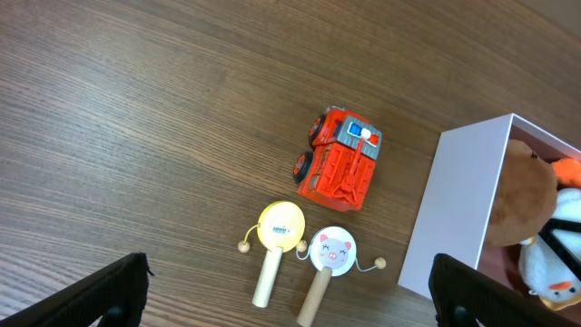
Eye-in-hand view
Q: Suppose the white plush duck gets bumped leftward in the photo. Does that move it toward the centre?
A: yes
Q: If the brown plush toy were moved to the other side of the red-orange toy fire truck, which way would it travel in the picture, left or right?
A: left
Q: In Hebrew reading order, which of the white plush duck or the red-orange toy fire truck would be read last?
A: the red-orange toy fire truck
Q: Which side of the brown plush toy do I nudge, right or left, so it ends up closer to the middle of the image?
A: right
Q: After mirroring the image left-to-right, which would appear higher, the red-orange toy fire truck or the white plush duck?
A: the red-orange toy fire truck
